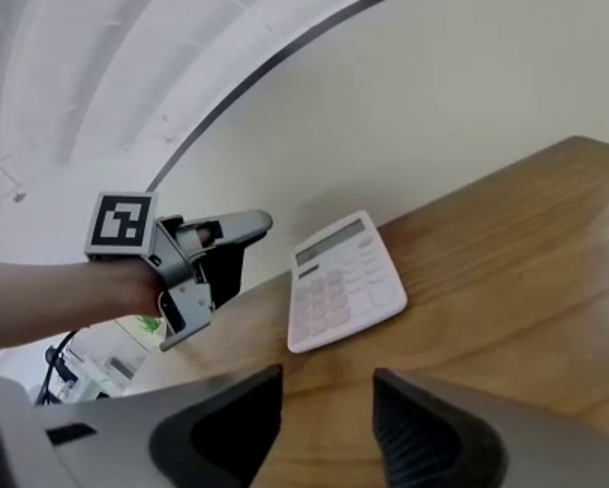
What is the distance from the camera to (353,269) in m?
0.225

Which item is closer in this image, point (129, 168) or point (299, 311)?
point (299, 311)

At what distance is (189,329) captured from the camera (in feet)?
0.656

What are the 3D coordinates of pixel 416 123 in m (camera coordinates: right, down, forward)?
(0.131, -0.147, 0.237)

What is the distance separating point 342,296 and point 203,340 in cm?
29.4

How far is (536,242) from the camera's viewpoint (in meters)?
0.126

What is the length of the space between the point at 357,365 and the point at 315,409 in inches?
1.78

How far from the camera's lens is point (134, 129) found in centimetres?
45.9

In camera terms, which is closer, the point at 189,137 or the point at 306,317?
the point at 306,317

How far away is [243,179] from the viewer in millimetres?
325

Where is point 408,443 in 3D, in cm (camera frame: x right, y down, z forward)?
(3.5, 7.0, 5.7)

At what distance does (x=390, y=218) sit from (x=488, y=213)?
0.429 ft

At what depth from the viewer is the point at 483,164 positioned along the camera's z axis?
0.233m

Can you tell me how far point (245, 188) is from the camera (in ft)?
1.090

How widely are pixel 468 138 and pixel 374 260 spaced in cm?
19.9

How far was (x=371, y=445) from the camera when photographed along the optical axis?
0.327ft

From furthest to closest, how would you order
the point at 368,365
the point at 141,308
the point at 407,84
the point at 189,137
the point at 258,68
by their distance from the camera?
the point at 189,137
the point at 258,68
the point at 407,84
the point at 141,308
the point at 368,365

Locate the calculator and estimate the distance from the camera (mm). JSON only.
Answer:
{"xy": [342, 280], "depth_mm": 224}
